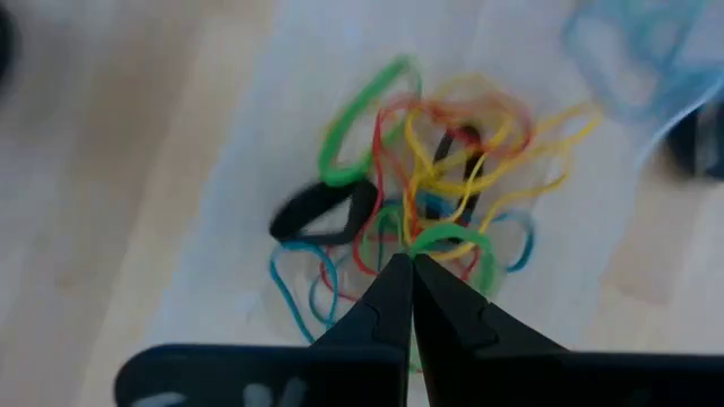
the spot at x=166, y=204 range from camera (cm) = 20.0
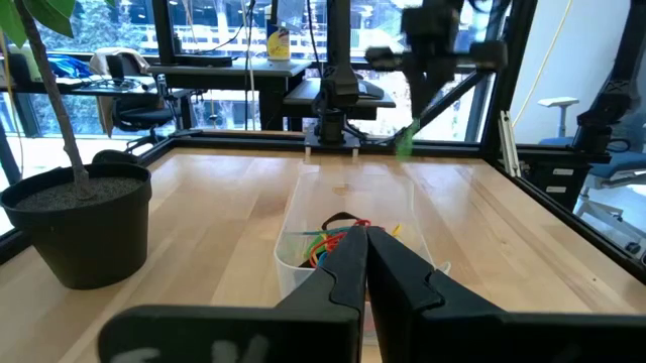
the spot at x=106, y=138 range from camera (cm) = 273.0
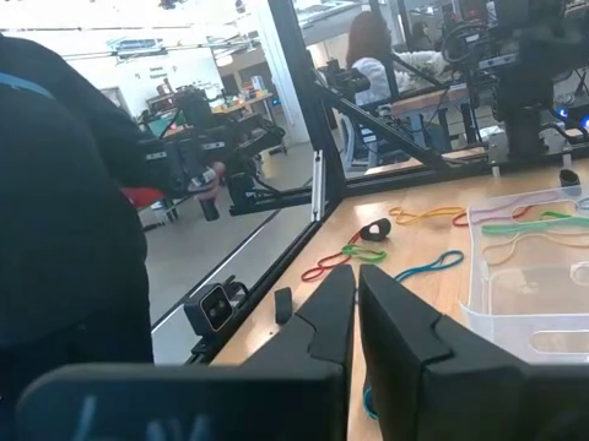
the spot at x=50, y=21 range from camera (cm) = 394.7
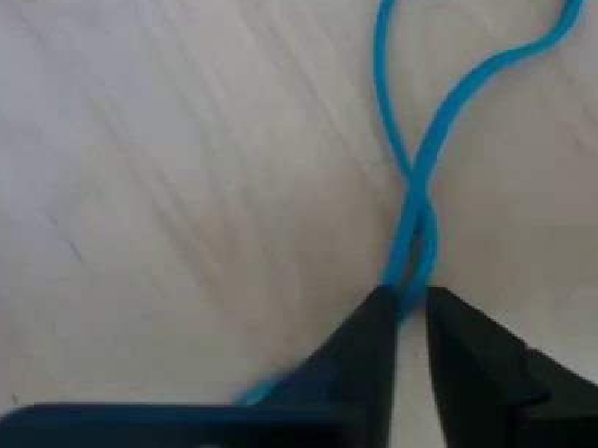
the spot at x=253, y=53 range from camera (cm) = 10.1
